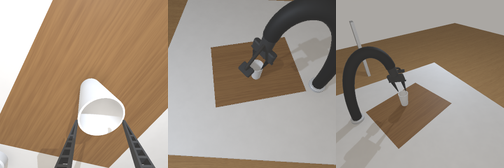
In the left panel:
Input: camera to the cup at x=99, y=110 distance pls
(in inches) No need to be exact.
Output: 8 inches
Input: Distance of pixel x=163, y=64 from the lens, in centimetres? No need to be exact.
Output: 23 centimetres
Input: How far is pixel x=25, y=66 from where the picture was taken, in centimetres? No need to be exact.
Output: 21 centimetres
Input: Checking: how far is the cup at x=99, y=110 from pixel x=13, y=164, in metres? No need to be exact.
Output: 0.33 metres
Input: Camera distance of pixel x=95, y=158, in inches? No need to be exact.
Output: 14 inches
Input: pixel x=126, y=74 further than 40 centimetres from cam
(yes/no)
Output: no
